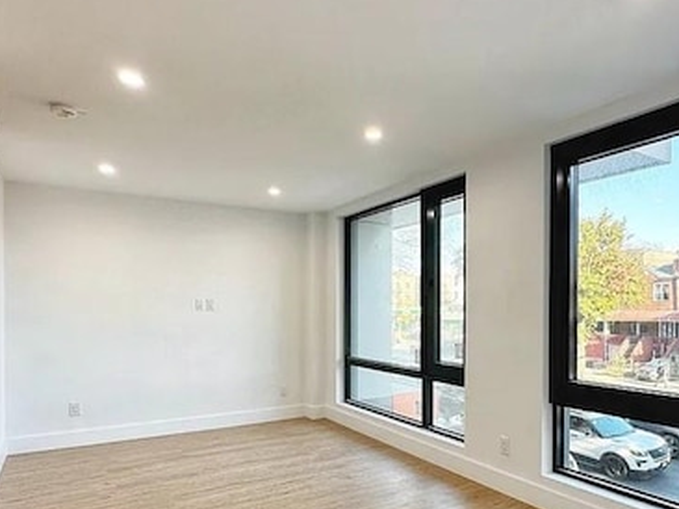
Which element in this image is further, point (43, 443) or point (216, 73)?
point (43, 443)

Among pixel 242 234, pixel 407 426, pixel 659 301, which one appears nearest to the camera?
pixel 659 301

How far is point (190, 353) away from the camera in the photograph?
236 inches

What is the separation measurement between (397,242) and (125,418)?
3355 millimetres

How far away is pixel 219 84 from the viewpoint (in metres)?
3.01

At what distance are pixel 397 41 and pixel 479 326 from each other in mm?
2338

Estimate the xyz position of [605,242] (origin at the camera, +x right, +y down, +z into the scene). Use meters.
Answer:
(1.71, -0.07, 3.23)

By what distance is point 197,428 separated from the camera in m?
5.90

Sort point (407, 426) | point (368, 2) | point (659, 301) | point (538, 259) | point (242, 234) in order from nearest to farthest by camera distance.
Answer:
1. point (368, 2)
2. point (659, 301)
3. point (538, 259)
4. point (407, 426)
5. point (242, 234)

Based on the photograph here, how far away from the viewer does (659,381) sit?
2779 mm

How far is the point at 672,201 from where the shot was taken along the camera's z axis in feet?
9.27

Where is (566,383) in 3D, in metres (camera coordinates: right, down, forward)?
(1.53, 0.87, 3.31)

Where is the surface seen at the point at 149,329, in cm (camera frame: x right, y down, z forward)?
(-197, 83, 583)

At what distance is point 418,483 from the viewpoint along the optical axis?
3926 mm

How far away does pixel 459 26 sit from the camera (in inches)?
90.9

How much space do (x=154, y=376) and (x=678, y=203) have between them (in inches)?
202

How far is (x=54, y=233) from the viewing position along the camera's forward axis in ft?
18.1

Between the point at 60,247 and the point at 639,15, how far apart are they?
5.24m

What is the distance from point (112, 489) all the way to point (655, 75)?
4.50m

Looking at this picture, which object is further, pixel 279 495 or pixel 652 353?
pixel 279 495

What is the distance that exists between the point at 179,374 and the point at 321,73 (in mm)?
4159

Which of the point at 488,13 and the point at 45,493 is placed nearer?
the point at 488,13

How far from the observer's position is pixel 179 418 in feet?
19.2
